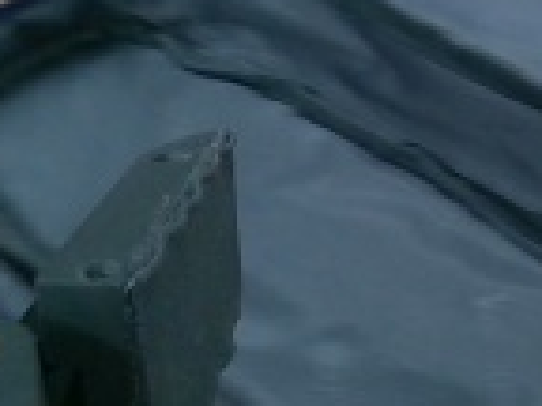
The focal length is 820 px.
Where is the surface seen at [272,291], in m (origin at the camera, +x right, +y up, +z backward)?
(0.001, -0.023, -0.222)

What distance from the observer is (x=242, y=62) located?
0.272 metres

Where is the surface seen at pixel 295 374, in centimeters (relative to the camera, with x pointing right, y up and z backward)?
(0.7, -4.2, -20.6)

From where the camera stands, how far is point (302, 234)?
9.11 inches

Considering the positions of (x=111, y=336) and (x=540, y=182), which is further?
(x=540, y=182)

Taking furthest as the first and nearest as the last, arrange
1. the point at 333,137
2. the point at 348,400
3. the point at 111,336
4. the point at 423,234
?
the point at 333,137
the point at 423,234
the point at 348,400
the point at 111,336

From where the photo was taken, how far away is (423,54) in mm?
214

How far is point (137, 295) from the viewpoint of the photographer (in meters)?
0.072

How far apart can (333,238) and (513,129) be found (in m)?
0.059

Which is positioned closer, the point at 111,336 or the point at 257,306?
the point at 111,336

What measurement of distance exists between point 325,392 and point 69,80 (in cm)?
13.9

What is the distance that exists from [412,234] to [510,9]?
0.070 m

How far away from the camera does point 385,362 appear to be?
0.668 ft

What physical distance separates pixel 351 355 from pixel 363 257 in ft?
0.094

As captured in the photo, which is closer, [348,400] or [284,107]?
[348,400]

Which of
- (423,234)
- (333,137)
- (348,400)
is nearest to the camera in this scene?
(348,400)

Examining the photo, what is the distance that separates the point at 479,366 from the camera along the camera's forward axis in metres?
0.197

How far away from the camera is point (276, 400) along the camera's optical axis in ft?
0.665

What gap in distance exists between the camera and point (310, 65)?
254mm

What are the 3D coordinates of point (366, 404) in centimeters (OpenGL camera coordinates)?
(2.4, -4.8, -19.9)

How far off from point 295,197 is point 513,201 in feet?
0.206

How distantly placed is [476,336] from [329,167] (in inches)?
2.72

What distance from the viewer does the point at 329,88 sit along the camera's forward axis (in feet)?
0.826
